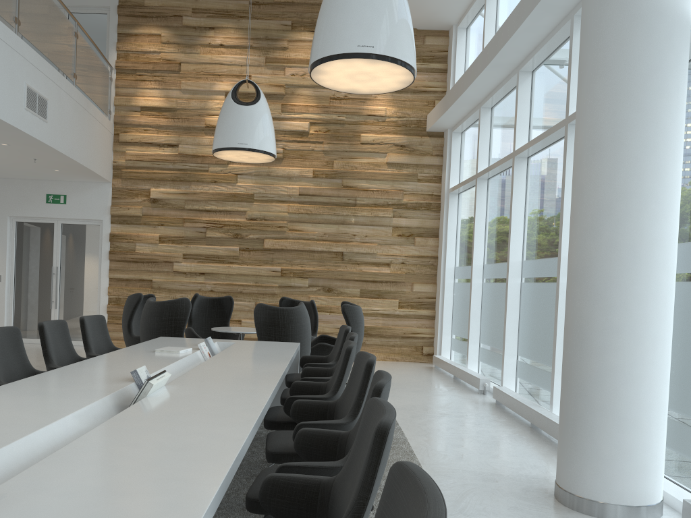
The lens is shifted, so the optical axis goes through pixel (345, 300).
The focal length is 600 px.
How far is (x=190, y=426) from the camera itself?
2.61 metres

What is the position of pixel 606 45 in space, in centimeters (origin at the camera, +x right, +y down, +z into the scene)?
(164, -160, 375)

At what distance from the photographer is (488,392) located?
819cm

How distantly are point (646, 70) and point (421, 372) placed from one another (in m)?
6.76

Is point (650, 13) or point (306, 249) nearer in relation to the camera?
point (650, 13)

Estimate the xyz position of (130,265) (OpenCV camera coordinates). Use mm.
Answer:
(-4029, -657, 11218)

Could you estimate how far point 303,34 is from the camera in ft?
36.3

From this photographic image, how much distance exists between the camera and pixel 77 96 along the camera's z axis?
9.14 meters

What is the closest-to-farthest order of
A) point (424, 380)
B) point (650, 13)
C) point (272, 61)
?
point (650, 13) → point (424, 380) → point (272, 61)

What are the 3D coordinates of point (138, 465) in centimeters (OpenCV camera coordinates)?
(-71, 56, 204)

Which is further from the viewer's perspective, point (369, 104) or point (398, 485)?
point (369, 104)

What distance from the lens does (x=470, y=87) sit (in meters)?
8.55

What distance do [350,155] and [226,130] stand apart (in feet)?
12.0

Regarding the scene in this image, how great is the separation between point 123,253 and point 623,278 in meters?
9.54

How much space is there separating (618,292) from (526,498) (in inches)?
59.3

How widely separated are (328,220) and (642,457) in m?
8.10

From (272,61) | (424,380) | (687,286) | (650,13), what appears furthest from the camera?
(272,61)

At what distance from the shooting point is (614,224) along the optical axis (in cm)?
371

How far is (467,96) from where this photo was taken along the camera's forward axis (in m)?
8.98

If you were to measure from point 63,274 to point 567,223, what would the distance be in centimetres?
926

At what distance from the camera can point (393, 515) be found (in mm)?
1352

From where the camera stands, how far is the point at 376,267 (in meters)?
11.1

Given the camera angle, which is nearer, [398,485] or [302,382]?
[398,485]
